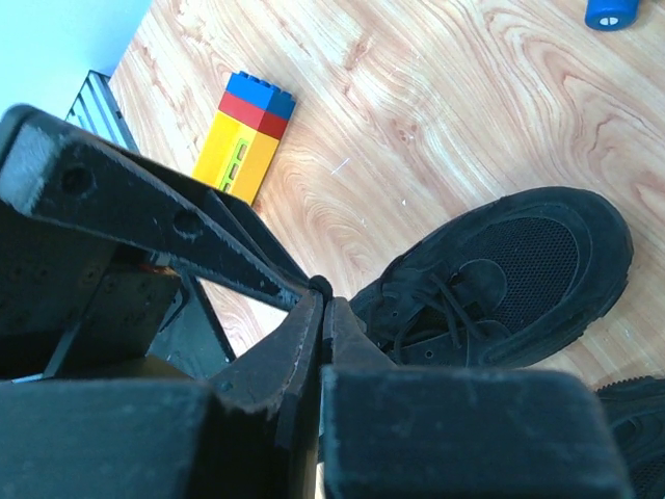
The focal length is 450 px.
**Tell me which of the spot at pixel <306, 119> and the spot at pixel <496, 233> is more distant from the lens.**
The spot at pixel <306, 119>

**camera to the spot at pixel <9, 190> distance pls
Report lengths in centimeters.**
10.2 centimetres

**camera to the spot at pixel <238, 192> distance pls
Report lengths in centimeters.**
43.1 centimetres

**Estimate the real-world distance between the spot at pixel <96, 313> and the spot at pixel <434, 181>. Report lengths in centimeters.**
25.2 centimetres

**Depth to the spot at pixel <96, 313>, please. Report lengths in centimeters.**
15.4 centimetres

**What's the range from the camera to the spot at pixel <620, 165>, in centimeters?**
26.3 centimetres

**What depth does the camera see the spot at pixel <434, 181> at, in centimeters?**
33.6 centimetres

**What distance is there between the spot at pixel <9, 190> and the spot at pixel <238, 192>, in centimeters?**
33.3 centimetres

